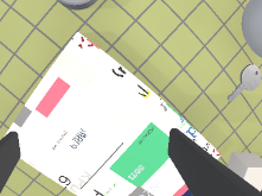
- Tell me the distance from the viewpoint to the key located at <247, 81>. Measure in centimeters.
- 23.3 centimeters
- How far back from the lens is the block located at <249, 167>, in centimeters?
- 22.1 centimeters
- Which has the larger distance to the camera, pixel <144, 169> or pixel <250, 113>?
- pixel <250, 113>
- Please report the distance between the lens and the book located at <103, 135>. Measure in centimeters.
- 19.5 centimeters
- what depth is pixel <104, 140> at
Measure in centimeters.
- 19.6 centimeters
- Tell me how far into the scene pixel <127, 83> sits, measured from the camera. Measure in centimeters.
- 18.8 centimeters
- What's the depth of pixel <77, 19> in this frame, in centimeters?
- 19.8 centimeters
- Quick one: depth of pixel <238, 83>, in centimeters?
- 23.6 centimeters
